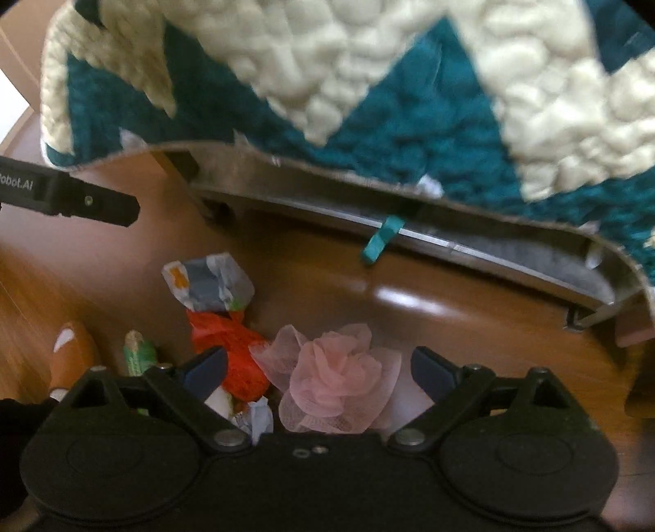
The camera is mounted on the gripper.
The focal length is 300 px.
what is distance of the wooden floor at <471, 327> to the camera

~13.7 inches

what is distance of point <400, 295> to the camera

~14.8 inches

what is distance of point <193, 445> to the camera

~2.0 inches

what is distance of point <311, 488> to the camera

~1.7 inches

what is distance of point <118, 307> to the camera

~16.8 inches

